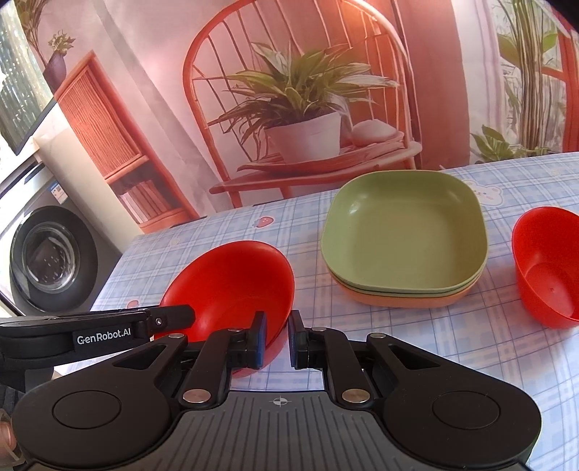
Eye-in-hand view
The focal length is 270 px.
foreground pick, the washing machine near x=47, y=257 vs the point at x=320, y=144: the point at x=320, y=144
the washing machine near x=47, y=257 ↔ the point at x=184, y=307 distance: 129.7 centimetres
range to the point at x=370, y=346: 8.4 centimetres
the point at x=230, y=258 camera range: 20.4 centimetres
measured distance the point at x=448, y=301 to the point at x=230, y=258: 17.0 centimetres
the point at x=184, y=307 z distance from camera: 17.2 centimetres
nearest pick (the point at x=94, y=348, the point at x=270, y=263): the point at x=94, y=348
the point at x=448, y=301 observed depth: 17.1 centimetres
